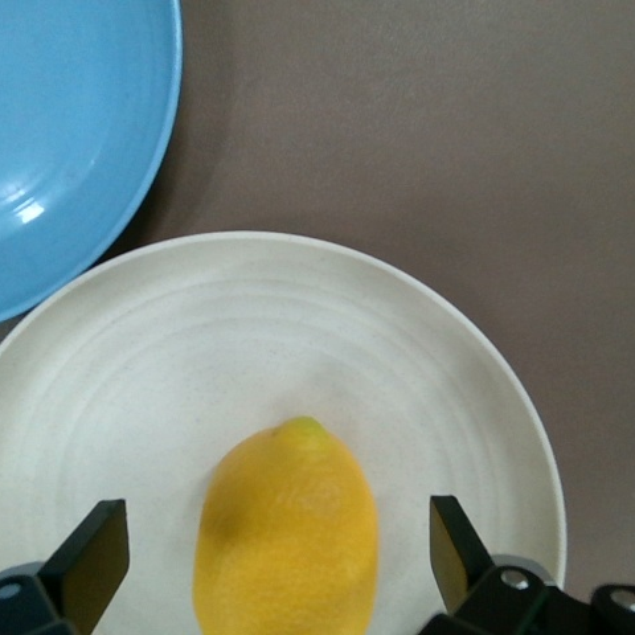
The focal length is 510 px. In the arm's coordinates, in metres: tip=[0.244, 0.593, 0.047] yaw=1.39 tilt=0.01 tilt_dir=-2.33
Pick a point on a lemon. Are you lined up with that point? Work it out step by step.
Lemon: at (286, 528)
Spot straight below the gripper: (279, 505)
Offset right in the picture ≈ 0.004 m
Offset up in the picture ≈ 0.002 m
Picture right, in the arm's axes = (cos(yaw), sin(yaw)) = (cos(1.39), sin(1.39)) = (0.180, 0.984)
Picture up, in the arm's axes = (-sin(yaw), cos(yaw)) = (-0.984, 0.180)
Move = offset right × picture right + offset up × picture up = 0.004 × (0.180, 0.984) + 0.002 × (-0.984, 0.180) = (-0.001, 0.004) m
Target = tip + move = (0.244, 0.593) + (-0.001, 0.004) = (0.243, 0.597) m
Length of the move = √((-0.001)² + 0.004²) = 0.004 m
Lined up (within 0.02 m)? 0.004 < 0.02, so yes
